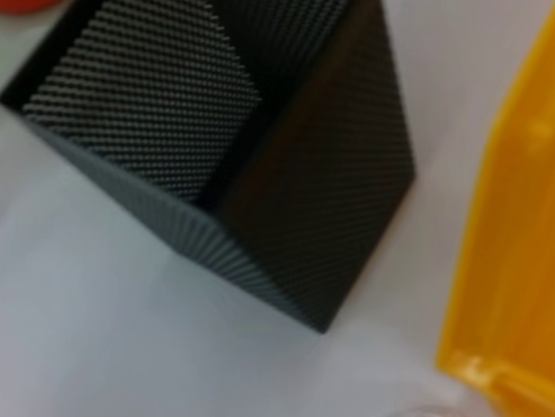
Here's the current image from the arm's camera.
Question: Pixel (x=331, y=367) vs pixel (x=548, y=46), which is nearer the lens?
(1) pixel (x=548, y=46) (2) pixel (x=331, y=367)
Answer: (1)

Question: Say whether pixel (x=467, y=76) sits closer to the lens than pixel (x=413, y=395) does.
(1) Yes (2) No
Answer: (2)

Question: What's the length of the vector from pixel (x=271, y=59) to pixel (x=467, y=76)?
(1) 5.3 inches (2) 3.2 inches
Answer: (2)

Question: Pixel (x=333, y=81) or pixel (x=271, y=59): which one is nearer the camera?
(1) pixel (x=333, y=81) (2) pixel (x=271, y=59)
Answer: (1)

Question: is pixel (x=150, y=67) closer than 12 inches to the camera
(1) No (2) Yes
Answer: (2)

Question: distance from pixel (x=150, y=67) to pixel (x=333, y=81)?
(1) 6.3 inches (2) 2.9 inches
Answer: (2)

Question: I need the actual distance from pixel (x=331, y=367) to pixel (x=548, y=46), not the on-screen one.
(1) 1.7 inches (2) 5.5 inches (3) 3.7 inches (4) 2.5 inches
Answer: (2)

